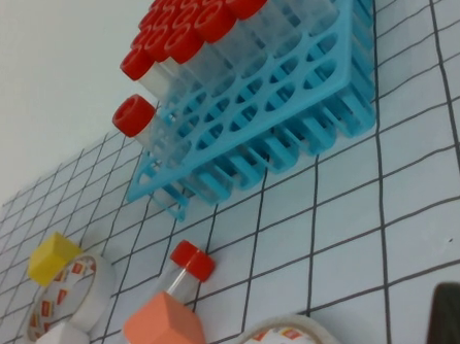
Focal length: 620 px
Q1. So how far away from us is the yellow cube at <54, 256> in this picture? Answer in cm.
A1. Looks like 55.5 centimeters.

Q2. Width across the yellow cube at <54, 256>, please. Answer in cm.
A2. Probably around 4.7 centimeters.

